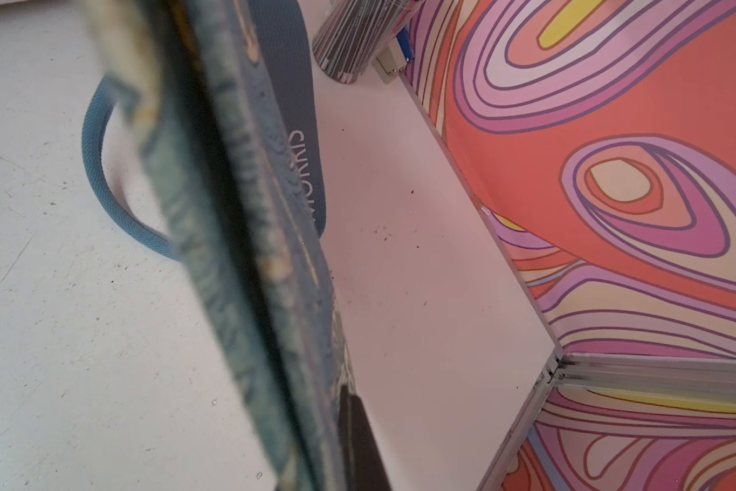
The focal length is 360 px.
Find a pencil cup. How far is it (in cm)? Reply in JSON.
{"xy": [370, 14], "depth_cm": 41.9}
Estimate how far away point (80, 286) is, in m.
0.317
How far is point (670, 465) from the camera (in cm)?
42.0
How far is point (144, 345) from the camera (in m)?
0.327
